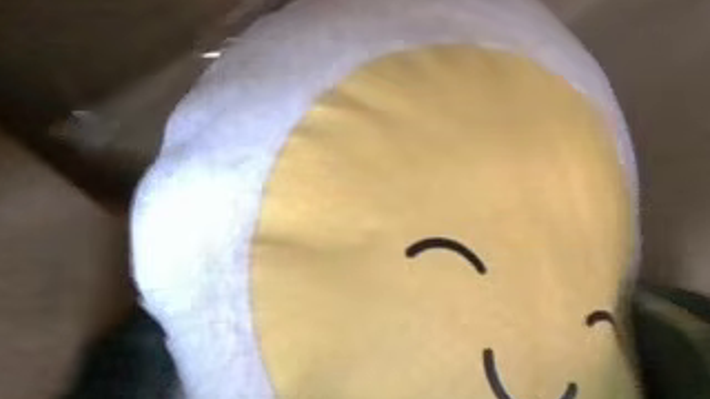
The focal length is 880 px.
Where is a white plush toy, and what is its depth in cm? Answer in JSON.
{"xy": [384, 227], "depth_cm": 8.3}
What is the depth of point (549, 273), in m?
0.09
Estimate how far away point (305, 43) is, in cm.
9.0
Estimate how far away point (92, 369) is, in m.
0.09
